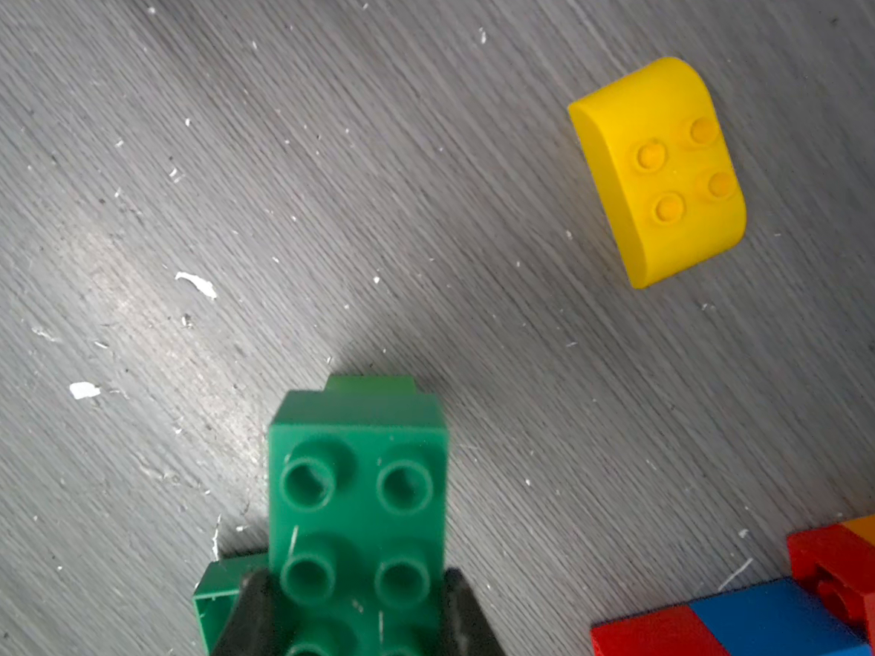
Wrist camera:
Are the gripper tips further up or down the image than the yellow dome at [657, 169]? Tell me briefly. The gripper tips are further down in the image.
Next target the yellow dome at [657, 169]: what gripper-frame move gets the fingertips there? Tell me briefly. Should be 3.3 inches right, 2.2 inches up and 3.3 inches forward.
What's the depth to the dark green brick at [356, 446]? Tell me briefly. The camera is 3.2 inches from the dark green brick at [356, 446].
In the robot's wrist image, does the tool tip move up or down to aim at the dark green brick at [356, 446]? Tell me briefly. Camera frame says up.
